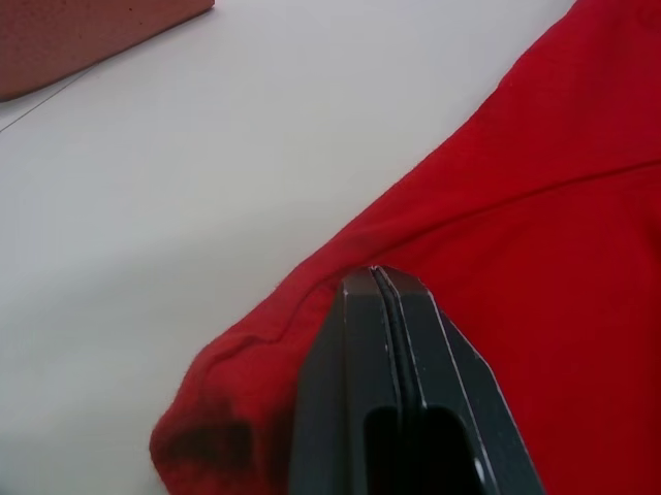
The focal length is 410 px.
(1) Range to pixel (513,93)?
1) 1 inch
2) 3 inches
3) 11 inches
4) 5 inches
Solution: 4
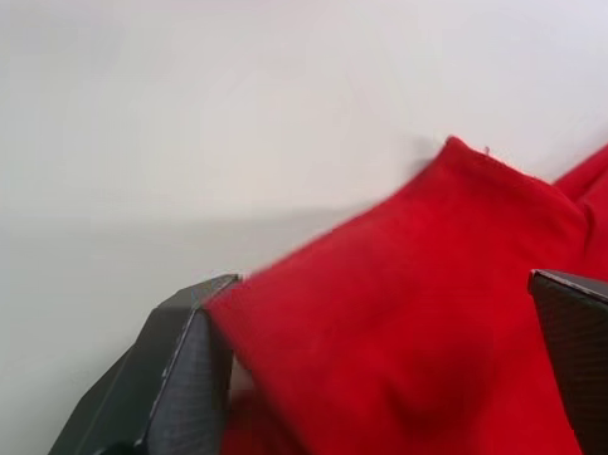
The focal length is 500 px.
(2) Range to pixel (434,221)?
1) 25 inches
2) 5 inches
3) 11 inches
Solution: 2
